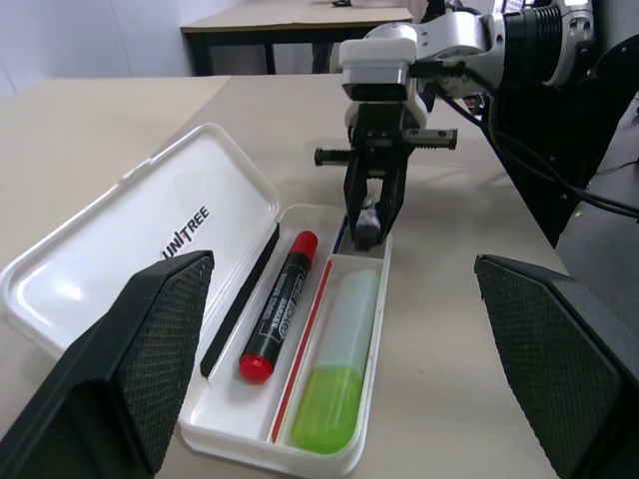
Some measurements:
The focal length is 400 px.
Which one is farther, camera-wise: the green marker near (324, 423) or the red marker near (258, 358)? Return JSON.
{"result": "red marker"}
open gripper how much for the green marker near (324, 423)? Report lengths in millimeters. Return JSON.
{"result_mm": 25}
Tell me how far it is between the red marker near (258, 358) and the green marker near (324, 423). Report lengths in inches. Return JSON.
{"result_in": 2.0}
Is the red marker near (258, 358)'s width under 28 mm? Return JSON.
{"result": true}
